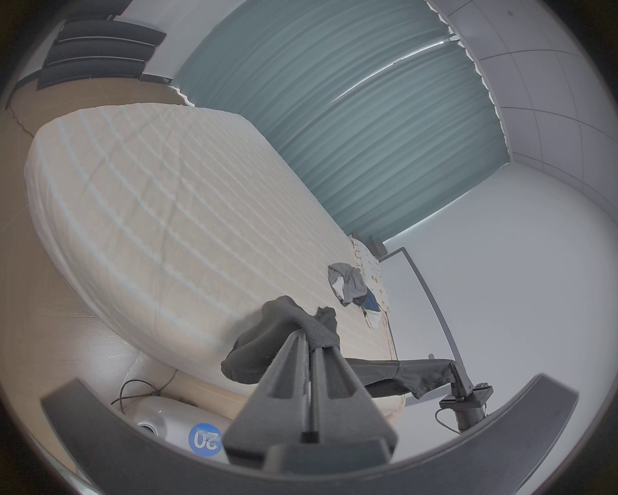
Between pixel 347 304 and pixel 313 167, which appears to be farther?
pixel 313 167

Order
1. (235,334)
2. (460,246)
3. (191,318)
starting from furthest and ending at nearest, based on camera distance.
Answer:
(460,246)
(235,334)
(191,318)

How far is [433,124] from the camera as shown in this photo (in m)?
1.22

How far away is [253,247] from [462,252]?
5.654ft

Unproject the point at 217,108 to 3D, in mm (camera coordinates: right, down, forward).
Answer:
(-973, -1490, 1329)

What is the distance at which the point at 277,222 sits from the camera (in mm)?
717

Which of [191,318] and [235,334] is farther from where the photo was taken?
[235,334]

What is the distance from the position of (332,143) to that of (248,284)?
161.1cm

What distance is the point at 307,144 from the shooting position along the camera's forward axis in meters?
1.53

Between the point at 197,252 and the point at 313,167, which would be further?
the point at 313,167

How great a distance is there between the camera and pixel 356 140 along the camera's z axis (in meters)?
1.46

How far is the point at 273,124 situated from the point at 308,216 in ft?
3.77

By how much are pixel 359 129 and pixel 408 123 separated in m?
0.52

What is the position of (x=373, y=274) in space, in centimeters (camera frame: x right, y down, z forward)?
(54.2, 22.6, 132.3)

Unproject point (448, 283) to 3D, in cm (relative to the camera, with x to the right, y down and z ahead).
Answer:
(117.0, 30.2, 111.7)

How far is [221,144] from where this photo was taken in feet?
2.13

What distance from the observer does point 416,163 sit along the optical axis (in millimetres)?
1493

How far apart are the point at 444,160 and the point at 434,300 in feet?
4.96

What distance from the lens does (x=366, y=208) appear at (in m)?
1.86

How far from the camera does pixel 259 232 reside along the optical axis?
57.9cm

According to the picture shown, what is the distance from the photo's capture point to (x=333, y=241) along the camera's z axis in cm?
124.2

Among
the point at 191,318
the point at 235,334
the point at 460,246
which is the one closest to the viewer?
the point at 191,318

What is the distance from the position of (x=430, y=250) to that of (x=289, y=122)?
1908mm
